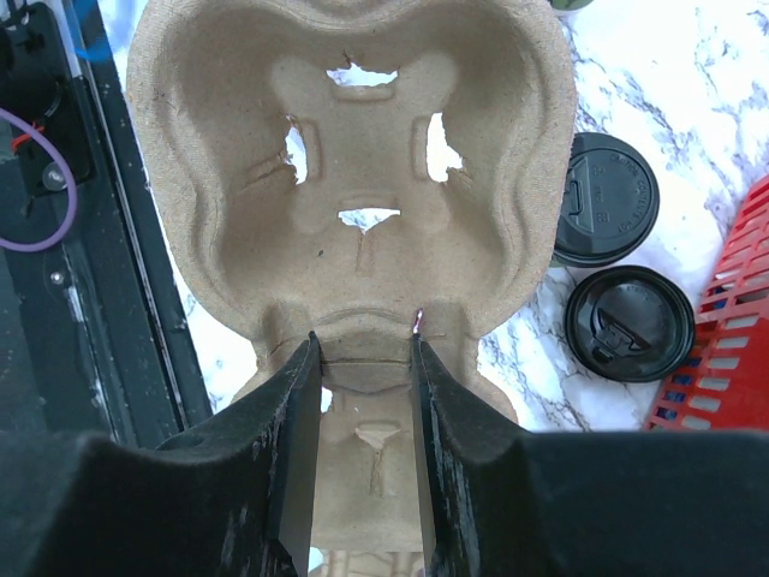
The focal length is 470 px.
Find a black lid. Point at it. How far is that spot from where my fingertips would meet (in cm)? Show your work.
Where the fingertips would meet: at (368, 353), depth ≈ 14.9 cm
Black lid: at (629, 321), depth ≈ 37.6 cm
Forward = object depth - fingertip depth = 37.6 - 14.9 = 22.7 cm
Right of the fingertips ≈ 20.0 cm
Down from the fingertips ≈ 0.5 cm
Distance = √(forward² + right² + down²) = √(22.7² + 20.0² + 0.5²) = 30.3 cm
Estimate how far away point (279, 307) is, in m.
0.145
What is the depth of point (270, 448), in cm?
7.6
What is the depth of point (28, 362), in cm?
45.4
